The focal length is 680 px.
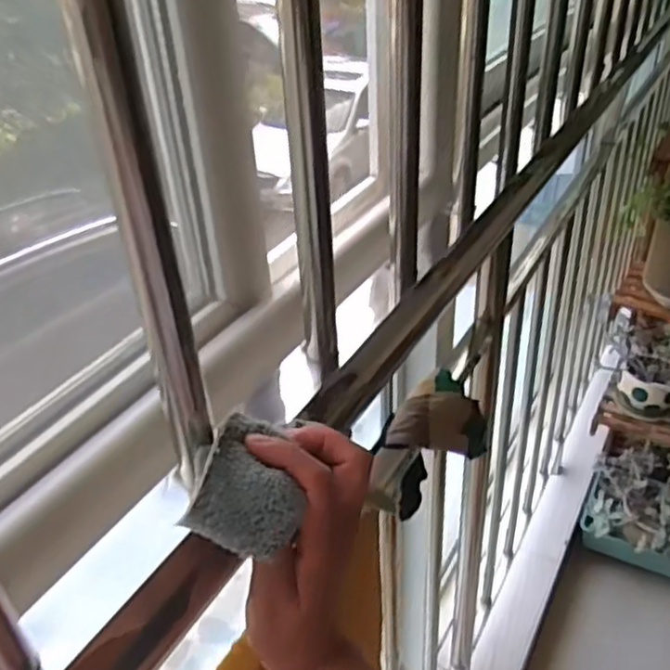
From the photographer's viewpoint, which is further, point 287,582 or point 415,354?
point 415,354

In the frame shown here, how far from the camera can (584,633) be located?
1425mm

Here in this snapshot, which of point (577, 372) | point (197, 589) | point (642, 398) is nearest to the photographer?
point (197, 589)

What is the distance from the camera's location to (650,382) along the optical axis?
1.32 m

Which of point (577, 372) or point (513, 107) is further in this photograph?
point (577, 372)

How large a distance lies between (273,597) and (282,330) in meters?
0.18

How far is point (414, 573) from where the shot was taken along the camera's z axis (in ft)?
3.57

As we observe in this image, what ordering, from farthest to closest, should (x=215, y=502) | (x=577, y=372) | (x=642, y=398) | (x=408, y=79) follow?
(x=577, y=372) → (x=642, y=398) → (x=408, y=79) → (x=215, y=502)

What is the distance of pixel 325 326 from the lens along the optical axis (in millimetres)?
438

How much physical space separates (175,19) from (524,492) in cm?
123.2

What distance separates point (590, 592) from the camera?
146.0 centimetres

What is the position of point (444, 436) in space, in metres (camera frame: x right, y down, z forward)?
(0.105, 0.097, 0.653)

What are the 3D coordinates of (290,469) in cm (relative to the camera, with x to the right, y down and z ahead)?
(-2.3, 7.0, 35.4)

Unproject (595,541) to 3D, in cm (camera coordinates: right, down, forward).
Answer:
(55.2, 43.8, 144.5)

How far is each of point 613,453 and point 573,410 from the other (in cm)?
14.0

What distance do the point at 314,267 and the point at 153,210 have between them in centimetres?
14.5

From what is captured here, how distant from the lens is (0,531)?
1.094ft

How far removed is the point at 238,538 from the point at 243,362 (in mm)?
159

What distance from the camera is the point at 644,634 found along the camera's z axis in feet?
4.69

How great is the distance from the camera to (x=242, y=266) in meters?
0.48

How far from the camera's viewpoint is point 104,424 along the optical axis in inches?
15.48

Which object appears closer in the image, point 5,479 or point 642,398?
point 5,479

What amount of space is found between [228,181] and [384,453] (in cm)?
30.3
